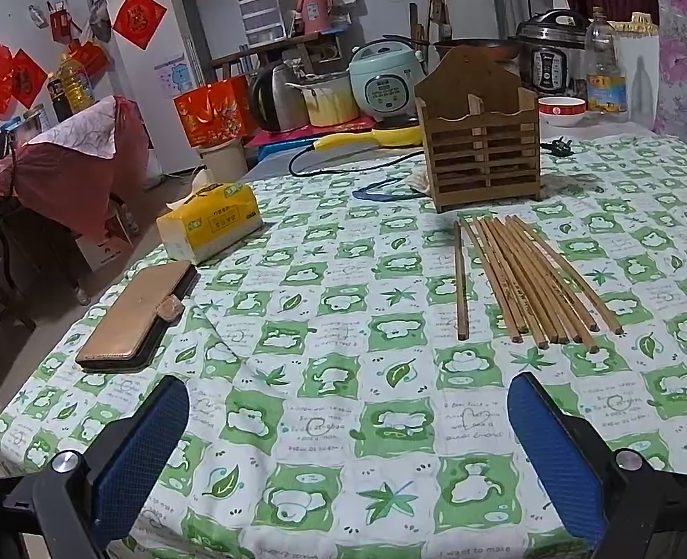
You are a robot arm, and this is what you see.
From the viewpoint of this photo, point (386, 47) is 38.7 inches away.
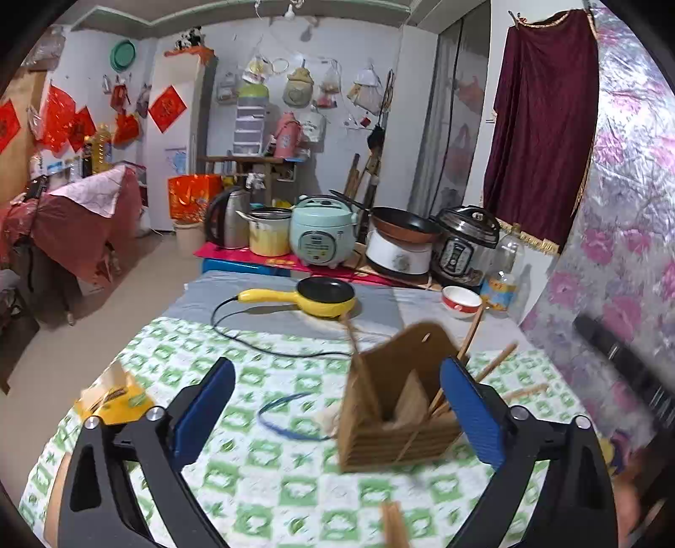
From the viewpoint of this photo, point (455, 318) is 26.4 inches away.
